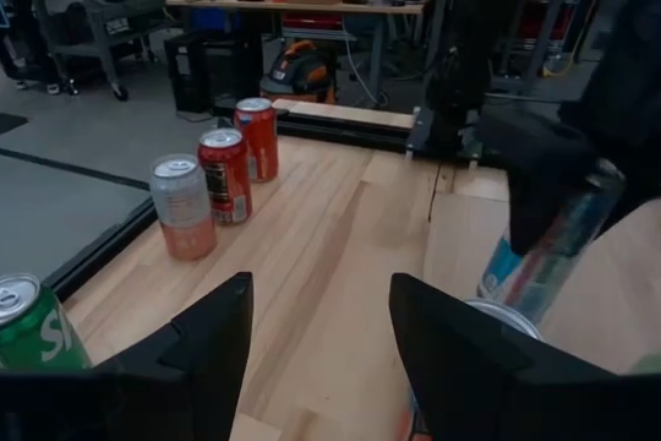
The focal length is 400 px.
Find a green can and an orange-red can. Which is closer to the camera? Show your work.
Green can: pixel (18, 332), depth ≈ 28.7 cm
Orange-red can: pixel (255, 114), depth ≈ 58.8 cm
Compare the depths: 28.7 < 58.8
Answer: green can
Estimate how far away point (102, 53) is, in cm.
318.1
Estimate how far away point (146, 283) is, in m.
0.479
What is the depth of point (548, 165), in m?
0.211
